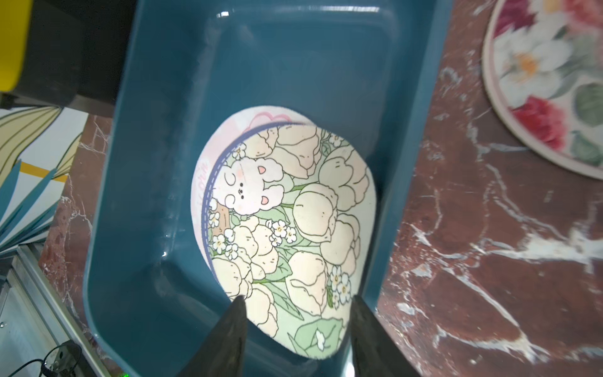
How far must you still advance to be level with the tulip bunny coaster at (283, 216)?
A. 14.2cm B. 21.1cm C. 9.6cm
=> C. 9.6cm
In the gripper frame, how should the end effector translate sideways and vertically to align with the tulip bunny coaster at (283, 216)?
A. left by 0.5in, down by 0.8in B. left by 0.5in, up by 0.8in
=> A. left by 0.5in, down by 0.8in
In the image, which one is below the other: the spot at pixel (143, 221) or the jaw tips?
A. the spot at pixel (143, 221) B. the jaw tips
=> B. the jaw tips
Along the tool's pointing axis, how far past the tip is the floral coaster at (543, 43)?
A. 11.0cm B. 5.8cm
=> A. 11.0cm
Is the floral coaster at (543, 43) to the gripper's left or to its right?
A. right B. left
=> A. right
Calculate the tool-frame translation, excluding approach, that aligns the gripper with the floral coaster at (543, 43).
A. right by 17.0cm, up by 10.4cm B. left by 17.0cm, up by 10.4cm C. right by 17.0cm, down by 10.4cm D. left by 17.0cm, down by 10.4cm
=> A. right by 17.0cm, up by 10.4cm
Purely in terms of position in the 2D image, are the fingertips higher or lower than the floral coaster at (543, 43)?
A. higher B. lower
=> B. lower
